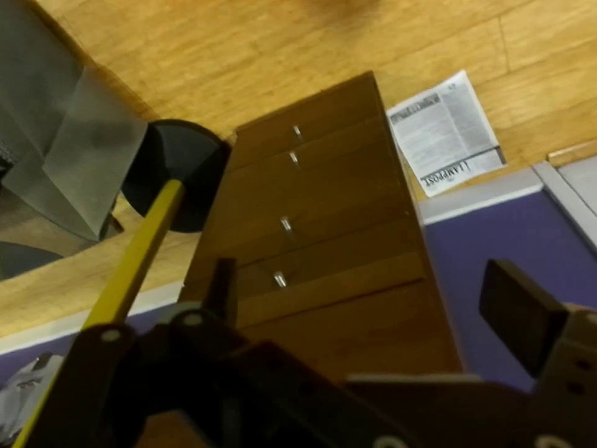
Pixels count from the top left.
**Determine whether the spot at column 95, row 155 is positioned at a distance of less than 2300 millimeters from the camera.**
yes

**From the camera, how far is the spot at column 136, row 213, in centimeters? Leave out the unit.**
137.8

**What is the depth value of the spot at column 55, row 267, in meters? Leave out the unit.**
1.518

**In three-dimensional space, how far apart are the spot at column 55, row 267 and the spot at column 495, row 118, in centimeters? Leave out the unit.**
142.9

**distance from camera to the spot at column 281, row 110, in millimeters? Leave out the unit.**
1143

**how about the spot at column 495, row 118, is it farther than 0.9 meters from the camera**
yes

